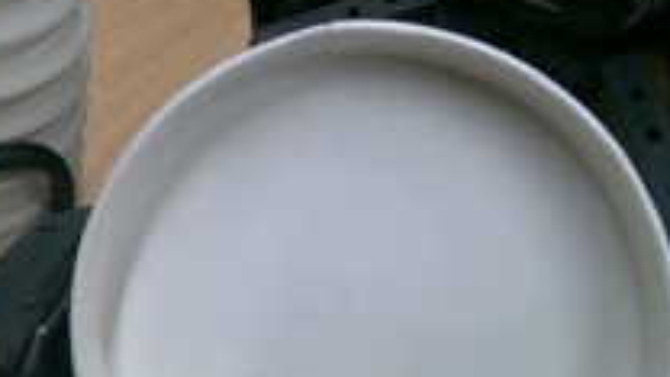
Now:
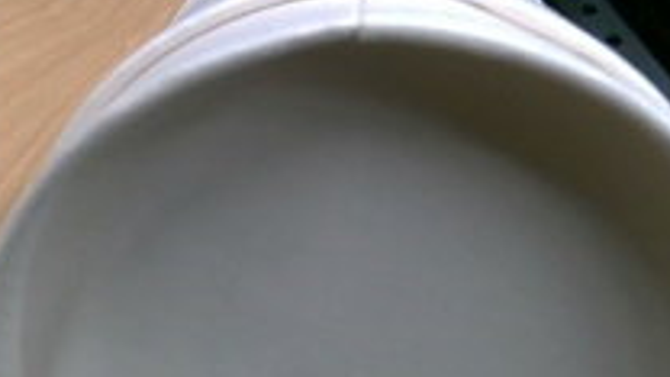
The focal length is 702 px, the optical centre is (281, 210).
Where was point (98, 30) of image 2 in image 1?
[207, 12]
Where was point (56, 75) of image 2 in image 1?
[166, 56]
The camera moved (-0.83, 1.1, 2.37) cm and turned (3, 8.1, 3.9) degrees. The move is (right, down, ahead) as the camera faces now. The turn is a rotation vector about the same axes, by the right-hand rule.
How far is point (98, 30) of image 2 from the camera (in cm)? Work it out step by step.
Match in image 1: (207, 12)
Lens distortion: small
Without the rotation = (207, 12) rotated by (-3, -8.1, -3.9) degrees = (94, 55)
Disparity in y = 55 - 30 = 25 px
Pixels from centre = 55 - 210 = -155 px
Depth = (focal length × move down - pixels from centre × move ahead) / disparity = (702 × 1.1 - (-155) × 2.37) / 25 = (772.2 - (-367.35)) / 25 = 1139.55 / 25 = 45.6 cm
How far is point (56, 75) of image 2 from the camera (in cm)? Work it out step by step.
Match in image 1: (166, 56)
Lens distortion: small
Without the rotation = (166, 56) rotated by (-3, -8.1, -3.9) degrees = (53, 101)
Disparity in y = 101 - 75 = 26 px
Pixels from centre = 101 - 210 = -109 px
Depth = (focal length × move down - pixels from centre × move ahead) / disparity = (702 × 1.1 - (-109) × 2.37) / 26 = (772.2 - (-258.33)) / 26 = 1030.53 / 26 = 39.6 cm
